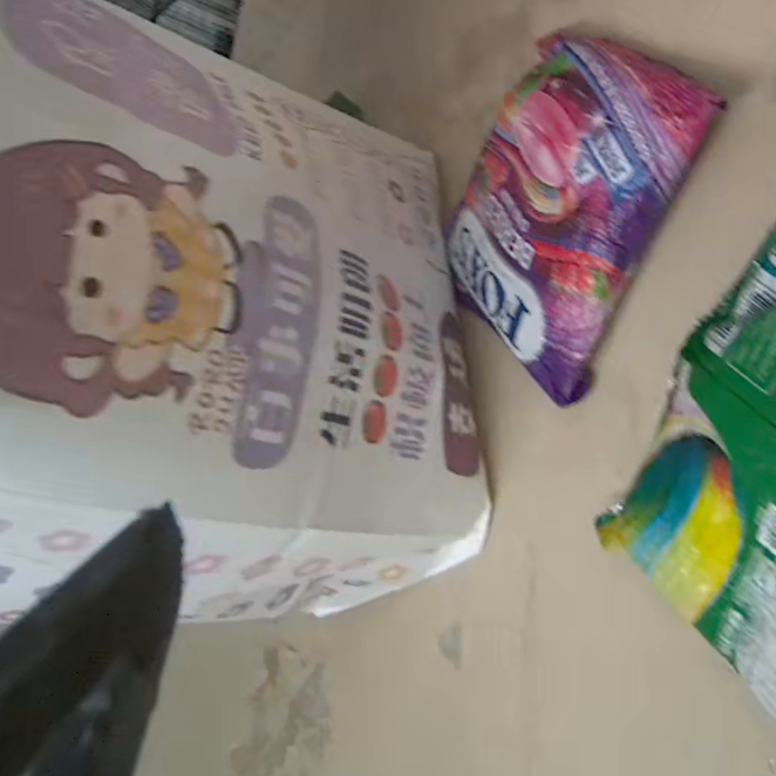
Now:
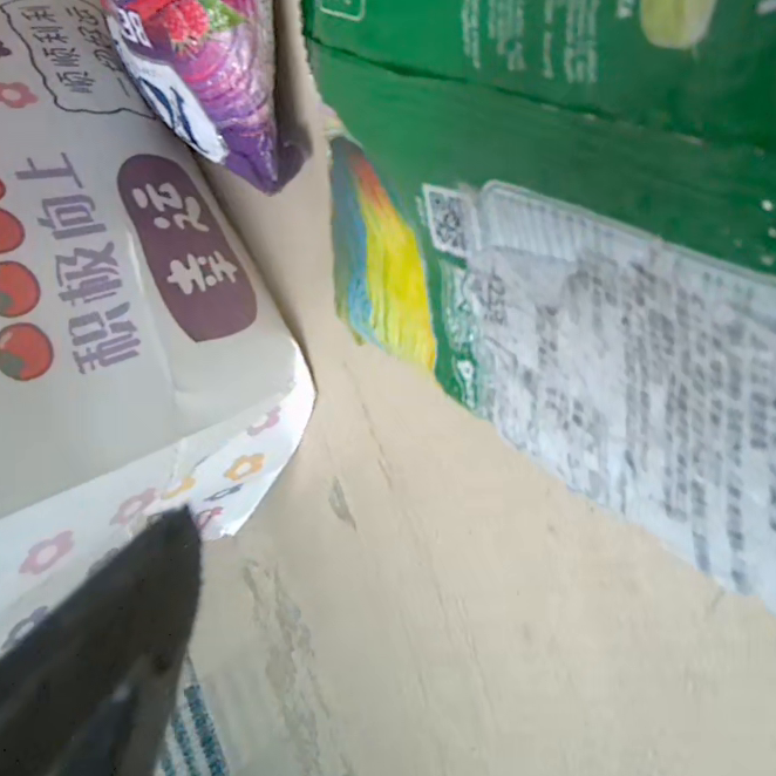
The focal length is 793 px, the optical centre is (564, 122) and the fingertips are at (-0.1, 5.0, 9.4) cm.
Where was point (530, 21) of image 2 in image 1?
out of view
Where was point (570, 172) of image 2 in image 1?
out of view
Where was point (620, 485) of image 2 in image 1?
out of view
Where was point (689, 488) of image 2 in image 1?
out of view
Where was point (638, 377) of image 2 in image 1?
out of view
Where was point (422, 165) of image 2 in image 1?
[775, 493]
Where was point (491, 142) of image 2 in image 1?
out of view
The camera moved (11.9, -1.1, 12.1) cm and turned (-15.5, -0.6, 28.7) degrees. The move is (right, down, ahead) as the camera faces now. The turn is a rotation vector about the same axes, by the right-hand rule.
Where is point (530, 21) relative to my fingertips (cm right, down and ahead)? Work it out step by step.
Match in image 1: out of view, so can't triangulate
Depth ≈ 10.9 cm
Right of the camera = (x - centre x) × depth / focal length = (530 - 564) × 10.9 / 793 = -0.5 cm
Down from the camera = (y - centre y) × depth / focal length = (21 - 122) × 10.9 / 793 = -1.4 cm
Offset = (right, down, depth) - fingertips = (-0.5, -1.4, 10.9) - (-0.1, 5.0, 9.4) = (-0.4, -6.4, 1.5) cm
Is that point where the fingertips would close? no
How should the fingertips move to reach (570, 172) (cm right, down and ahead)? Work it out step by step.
Match in image 1: out of view, so can't triangulate
Depth ≈ 11.0 cm
Right of the camera = (x - centre x) × depth / focal length = (570 - 564) × 11.0 / 793 = 0.1 cm
Down from the camera = (y - centre y) × depth / focal length = (172 - 122) × 11.0 / 793 = 0.7 cm
Offset = (right, down, depth) - fingertips = (0.1, 0.7, 11.0) - (-0.1, 5.0, 9.4) = (0.2, -4.3, 1.6) cm
Is that point where the fingertips would close? no
